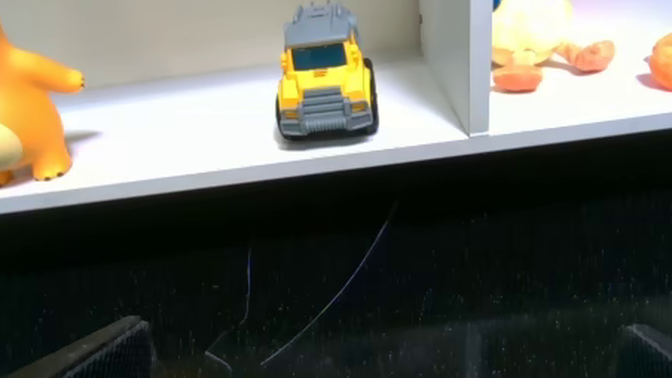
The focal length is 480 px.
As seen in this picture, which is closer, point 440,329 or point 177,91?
point 440,329

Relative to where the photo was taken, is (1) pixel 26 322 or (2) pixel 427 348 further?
(1) pixel 26 322

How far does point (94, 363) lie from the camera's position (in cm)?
8.4

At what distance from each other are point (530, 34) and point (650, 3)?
0.512ft

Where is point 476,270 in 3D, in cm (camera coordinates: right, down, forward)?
(9.9, 5.7, 33.3)

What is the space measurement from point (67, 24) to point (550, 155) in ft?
1.52

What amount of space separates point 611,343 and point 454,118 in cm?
16.6

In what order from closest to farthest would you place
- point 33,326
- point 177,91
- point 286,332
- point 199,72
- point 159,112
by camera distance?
1. point 286,332
2. point 33,326
3. point 159,112
4. point 177,91
5. point 199,72

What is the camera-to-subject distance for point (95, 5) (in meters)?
0.44

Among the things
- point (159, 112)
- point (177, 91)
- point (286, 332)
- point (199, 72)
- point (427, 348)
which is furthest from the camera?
point (199, 72)

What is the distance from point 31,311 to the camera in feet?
1.18

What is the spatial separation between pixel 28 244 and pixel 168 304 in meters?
0.18

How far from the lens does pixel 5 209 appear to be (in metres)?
0.31

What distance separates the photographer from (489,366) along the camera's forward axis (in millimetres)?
264

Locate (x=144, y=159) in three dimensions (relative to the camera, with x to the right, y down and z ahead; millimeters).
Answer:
(-127, -19, 326)

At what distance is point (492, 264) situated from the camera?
337 millimetres

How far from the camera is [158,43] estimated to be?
45.8 centimetres

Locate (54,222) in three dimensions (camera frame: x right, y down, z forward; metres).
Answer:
(-0.267, 0.032, 0.464)

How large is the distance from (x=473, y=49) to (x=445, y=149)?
0.201 feet

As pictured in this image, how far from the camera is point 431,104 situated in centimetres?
34.2

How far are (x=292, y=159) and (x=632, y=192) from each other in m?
0.29

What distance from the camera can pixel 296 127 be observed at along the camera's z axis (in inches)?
11.57

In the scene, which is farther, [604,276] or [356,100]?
[604,276]
